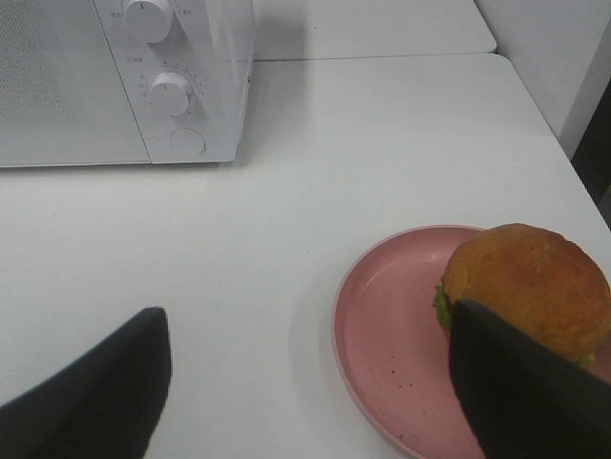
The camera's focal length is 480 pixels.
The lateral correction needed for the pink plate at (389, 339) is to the right.
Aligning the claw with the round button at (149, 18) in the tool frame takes 11.9 cm left and 8.0 cm up.
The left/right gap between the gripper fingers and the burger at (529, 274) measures 13.6 cm right.
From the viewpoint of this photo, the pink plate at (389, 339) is 37.6 cm away.
